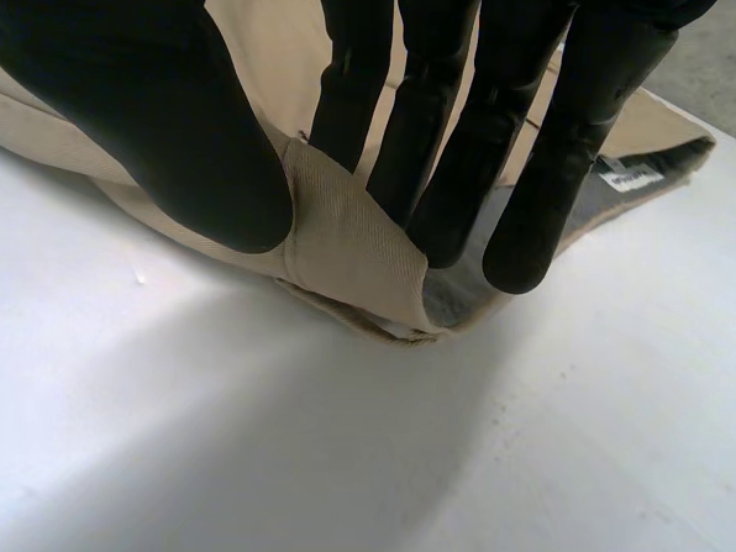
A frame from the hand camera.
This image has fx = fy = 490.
Q1. Which is closer to the camera if you compare the spot at (571, 421) and the spot at (96, 479)?
A1. spot at (96, 479)

Q2. quick check: the spot at (283, 380) or the spot at (527, 332) closer to cam?
A2. spot at (283, 380)

Q3. Estimate the distance that separates the spot at (527, 332) and the spot at (574, 489). (Unit: millimeters) Number only.
A3. 77

Q4. The spot at (731, 390) or the spot at (287, 369): which one is farther away from the camera?
A4. spot at (731, 390)

Q5. From where this photo was taken, how far away is the spot at (574, 489), in millimeters? Number only.
A5. 214

Q6. So how far is the spot at (283, 380) from the spot at (571, 421), in millimeters? Number only.
A6. 138

